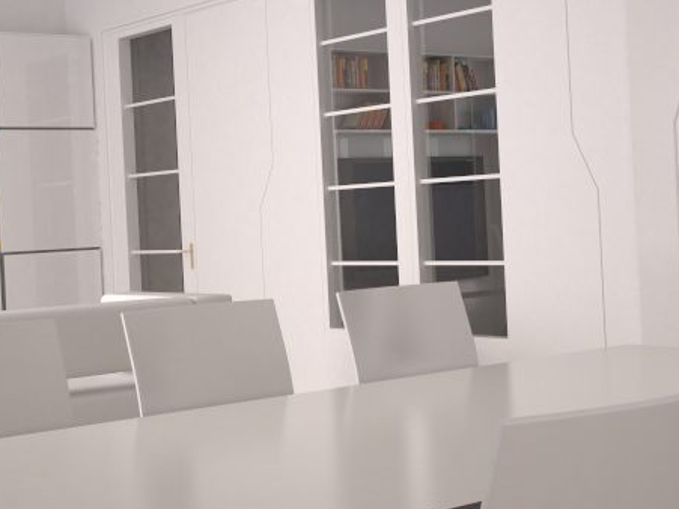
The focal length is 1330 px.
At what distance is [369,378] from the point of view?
3.84m

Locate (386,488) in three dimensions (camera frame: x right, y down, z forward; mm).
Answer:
(72, 363, 2084)

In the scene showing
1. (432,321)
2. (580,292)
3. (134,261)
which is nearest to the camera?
(432,321)

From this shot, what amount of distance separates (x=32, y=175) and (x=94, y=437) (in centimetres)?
651

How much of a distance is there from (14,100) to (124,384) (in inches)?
163

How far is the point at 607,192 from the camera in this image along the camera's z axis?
572 cm

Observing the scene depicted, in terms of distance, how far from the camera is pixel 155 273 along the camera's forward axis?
939cm

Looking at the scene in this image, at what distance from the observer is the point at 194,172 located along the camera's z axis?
8.31 metres

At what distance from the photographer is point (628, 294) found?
567cm

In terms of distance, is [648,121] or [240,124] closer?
[648,121]

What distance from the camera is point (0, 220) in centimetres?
885

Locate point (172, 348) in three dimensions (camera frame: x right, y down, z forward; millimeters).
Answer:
(-437, 245, 3501)

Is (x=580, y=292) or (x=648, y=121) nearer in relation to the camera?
(x=648, y=121)

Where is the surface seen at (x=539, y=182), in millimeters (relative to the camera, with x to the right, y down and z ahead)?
(906, -324, 6029)

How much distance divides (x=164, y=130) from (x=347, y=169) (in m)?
2.63

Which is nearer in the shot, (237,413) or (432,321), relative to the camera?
(237,413)

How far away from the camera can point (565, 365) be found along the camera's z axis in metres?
3.56

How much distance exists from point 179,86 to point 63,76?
3.85 feet

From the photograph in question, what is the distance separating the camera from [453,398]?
9.97 ft

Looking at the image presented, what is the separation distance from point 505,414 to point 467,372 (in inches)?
29.0

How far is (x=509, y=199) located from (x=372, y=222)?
1.06m

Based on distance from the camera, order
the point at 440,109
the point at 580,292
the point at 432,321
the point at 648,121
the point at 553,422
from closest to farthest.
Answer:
the point at 553,422, the point at 432,321, the point at 648,121, the point at 580,292, the point at 440,109

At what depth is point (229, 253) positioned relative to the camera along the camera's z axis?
8.05 metres
